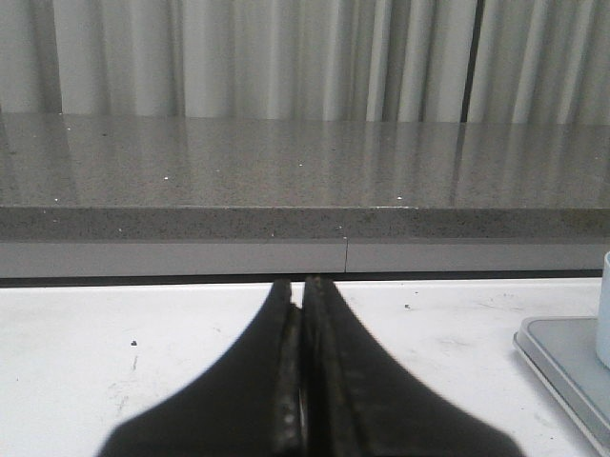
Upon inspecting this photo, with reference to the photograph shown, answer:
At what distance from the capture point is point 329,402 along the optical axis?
70 millimetres

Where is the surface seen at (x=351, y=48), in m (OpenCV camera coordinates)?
(0.106, -0.372, 1.095)

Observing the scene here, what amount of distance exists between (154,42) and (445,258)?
80.6 centimetres

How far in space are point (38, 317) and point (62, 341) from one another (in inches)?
2.24

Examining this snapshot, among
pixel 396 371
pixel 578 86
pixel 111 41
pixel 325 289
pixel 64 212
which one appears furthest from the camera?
pixel 578 86

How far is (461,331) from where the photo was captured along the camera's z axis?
0.470m

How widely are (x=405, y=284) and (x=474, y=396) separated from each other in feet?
0.612

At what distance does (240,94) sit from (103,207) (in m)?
0.673

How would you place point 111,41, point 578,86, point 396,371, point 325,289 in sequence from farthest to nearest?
point 578,86
point 111,41
point 325,289
point 396,371

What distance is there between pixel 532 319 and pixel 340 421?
0.420m

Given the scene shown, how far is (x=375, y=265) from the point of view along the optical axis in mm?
567

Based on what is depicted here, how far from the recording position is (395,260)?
567mm

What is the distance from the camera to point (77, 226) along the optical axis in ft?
1.672

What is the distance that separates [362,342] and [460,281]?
1.715ft

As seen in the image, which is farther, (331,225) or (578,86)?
(578,86)

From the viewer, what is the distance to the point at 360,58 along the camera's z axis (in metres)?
1.112

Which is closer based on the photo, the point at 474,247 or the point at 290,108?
the point at 474,247

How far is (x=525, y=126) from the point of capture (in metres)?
1.146

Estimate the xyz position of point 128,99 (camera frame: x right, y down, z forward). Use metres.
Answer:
(-0.407, -0.247, 1.078)

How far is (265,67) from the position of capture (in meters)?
1.074

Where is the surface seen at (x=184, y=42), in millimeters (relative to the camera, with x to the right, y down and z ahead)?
(-268, -365, 1039)

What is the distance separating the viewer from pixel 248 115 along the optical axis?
1134 mm

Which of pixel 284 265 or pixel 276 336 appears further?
pixel 284 265
